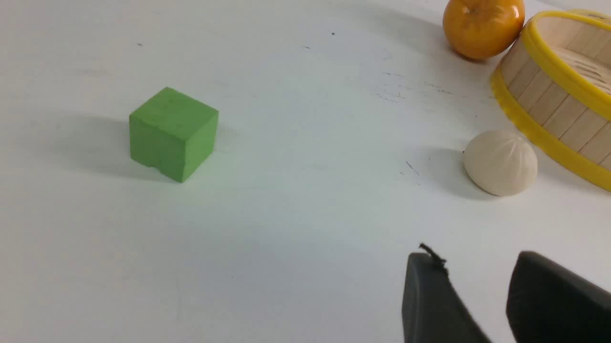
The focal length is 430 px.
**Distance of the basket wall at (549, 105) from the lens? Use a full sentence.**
The distance from the camera to the basket wall at (549, 105) is 37.5 centimeters.

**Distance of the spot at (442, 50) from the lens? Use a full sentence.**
The distance from the camera to the spot at (442, 50) is 47.2 centimeters.

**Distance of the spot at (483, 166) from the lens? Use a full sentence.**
The distance from the camera to the spot at (483, 166) is 31.1 centimeters.

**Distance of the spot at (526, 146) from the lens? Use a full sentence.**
The distance from the camera to the spot at (526, 146) is 30.4 centimeters.

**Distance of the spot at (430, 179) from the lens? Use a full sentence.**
The distance from the camera to the spot at (430, 179) is 31.4 centimeters.

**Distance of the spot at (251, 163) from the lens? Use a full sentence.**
The distance from the camera to the spot at (251, 163) is 27.6 centimeters.

